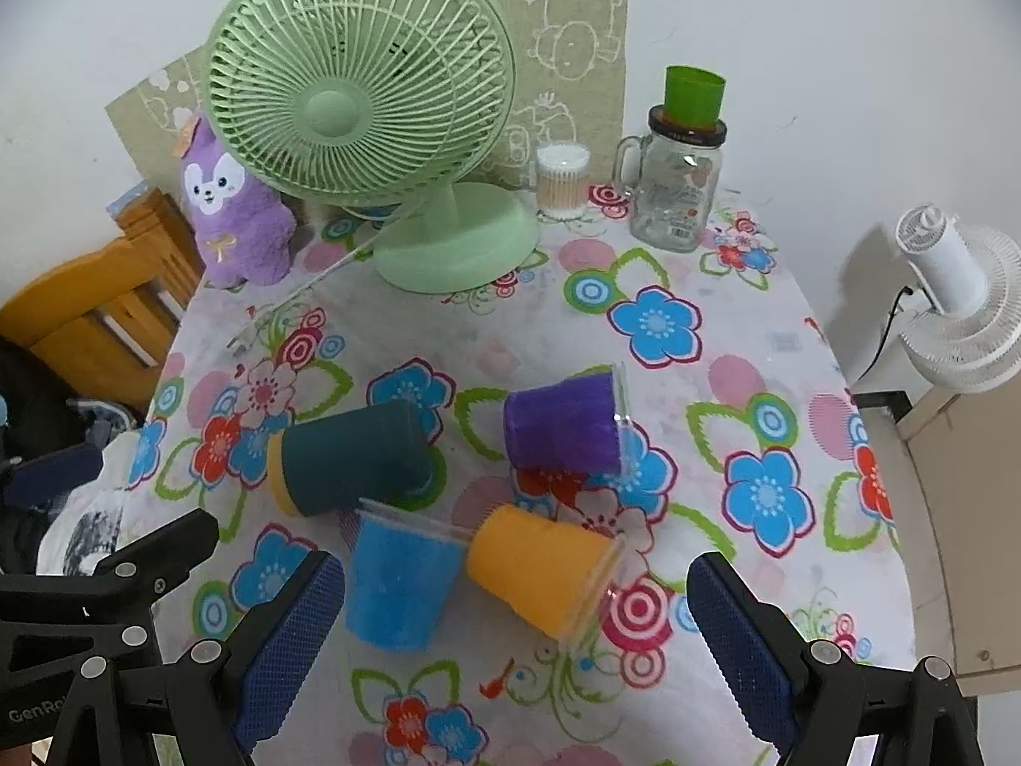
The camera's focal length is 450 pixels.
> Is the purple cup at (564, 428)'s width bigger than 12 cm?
No.
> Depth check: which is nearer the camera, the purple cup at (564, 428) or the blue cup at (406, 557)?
blue cup
